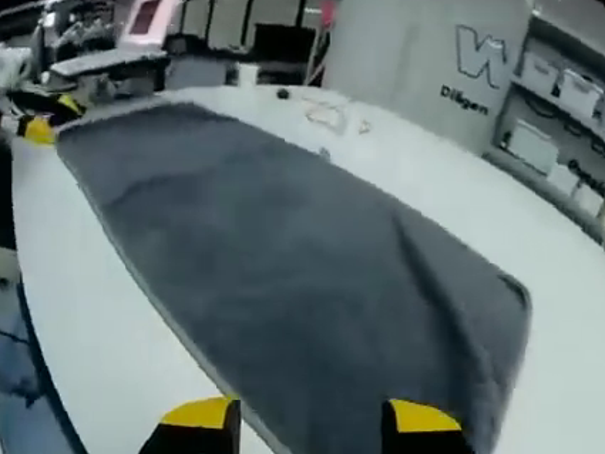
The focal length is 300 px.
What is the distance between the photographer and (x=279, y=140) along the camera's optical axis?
1.714 ft

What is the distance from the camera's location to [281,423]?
0.14 metres

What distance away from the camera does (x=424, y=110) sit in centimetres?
243.5

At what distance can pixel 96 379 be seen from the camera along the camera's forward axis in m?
0.14

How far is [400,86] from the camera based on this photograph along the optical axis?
244.3cm

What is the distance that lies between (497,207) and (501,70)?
226.7cm

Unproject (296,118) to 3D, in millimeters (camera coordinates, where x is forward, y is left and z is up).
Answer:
(693, 13, 262)

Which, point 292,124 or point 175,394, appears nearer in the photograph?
point 175,394

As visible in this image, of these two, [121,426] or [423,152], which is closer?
[121,426]

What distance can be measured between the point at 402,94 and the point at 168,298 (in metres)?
2.79

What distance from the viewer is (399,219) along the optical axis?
14.55 inches

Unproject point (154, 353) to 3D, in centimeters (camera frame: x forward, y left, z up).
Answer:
(16.5, 9.6, -7.9)

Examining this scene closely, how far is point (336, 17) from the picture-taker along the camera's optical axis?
7.755ft

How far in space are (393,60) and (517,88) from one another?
3.703ft

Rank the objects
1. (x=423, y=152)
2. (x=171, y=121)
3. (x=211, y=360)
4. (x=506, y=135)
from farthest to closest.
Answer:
(x=506, y=135) → (x=423, y=152) → (x=171, y=121) → (x=211, y=360)

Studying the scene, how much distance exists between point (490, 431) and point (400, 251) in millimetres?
205

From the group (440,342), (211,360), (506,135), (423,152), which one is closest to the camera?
(211,360)

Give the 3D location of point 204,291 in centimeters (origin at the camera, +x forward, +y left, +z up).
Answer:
(21.3, 7.3, -4.7)

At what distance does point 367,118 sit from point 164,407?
92.2 centimetres

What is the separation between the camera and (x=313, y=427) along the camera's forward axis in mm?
145

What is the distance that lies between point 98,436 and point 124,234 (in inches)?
7.17

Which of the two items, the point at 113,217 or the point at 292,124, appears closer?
the point at 113,217

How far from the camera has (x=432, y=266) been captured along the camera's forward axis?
0.991ft
